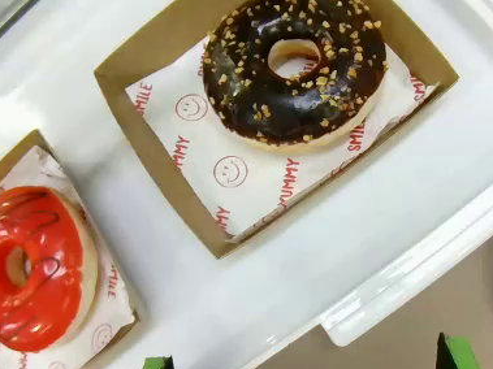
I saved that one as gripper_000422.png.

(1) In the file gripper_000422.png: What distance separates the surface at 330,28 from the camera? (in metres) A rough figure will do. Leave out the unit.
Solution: 0.22
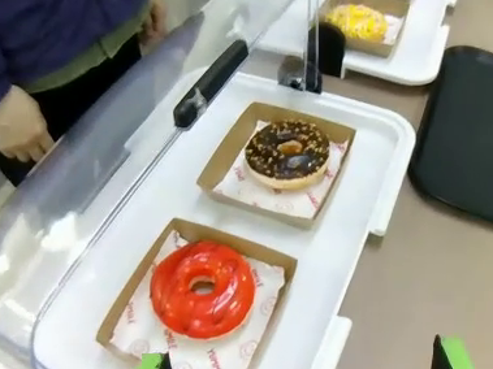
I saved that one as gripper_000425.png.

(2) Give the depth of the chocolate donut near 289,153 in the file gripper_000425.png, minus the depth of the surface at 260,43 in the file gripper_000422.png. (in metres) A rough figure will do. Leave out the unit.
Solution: 0.28
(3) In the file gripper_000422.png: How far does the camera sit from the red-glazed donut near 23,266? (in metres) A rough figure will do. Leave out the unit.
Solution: 0.25
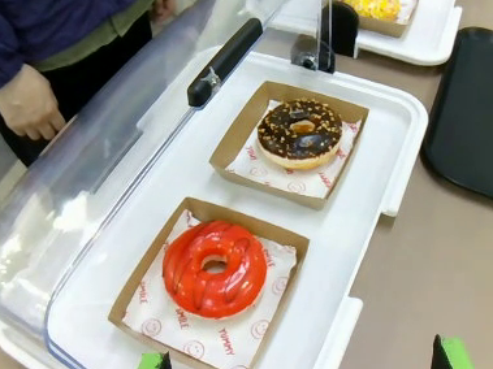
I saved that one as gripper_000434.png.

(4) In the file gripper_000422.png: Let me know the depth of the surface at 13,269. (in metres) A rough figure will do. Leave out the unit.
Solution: 0.25
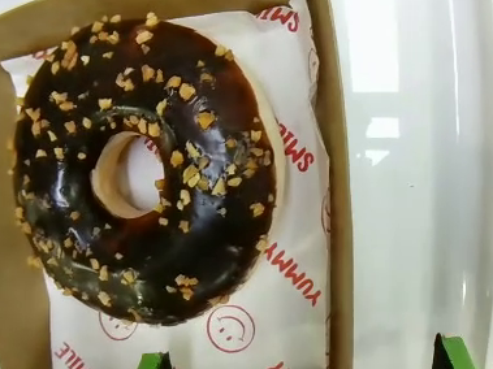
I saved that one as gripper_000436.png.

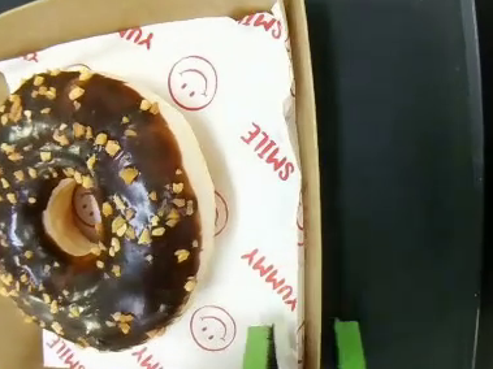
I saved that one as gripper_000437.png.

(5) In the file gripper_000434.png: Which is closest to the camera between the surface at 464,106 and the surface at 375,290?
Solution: surface at 375,290
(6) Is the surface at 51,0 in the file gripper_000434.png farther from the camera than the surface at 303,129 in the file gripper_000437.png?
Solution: Yes.
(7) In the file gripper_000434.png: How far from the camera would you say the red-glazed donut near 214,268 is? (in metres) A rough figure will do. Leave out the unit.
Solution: 0.41
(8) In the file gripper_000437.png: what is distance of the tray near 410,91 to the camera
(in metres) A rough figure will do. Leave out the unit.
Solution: 0.14
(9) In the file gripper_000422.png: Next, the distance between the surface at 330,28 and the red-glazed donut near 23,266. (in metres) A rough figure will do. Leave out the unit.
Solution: 0.21
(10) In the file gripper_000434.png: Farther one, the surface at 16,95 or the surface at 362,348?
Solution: surface at 16,95
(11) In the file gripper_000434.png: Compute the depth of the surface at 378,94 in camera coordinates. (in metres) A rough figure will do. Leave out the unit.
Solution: 0.55
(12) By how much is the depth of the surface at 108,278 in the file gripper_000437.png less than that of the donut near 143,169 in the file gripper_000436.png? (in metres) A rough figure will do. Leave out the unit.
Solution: 0.03
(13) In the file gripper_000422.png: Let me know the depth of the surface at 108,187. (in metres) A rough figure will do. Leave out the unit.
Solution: 0.27
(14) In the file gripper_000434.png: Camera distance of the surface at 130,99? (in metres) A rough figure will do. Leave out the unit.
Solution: 0.38
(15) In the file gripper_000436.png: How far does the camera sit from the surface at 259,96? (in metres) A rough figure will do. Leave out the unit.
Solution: 0.13
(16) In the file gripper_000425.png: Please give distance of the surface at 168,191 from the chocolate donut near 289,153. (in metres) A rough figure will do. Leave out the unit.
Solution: 0.14
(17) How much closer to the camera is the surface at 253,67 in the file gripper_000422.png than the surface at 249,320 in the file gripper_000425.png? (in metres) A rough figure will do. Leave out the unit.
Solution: 0.18
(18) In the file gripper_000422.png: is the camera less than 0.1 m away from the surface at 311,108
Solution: No.
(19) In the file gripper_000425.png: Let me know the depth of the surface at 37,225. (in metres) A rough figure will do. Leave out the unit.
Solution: 0.32
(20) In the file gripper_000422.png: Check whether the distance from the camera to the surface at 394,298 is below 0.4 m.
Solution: Yes.
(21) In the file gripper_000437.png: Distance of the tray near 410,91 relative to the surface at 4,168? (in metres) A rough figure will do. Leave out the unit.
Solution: 0.13
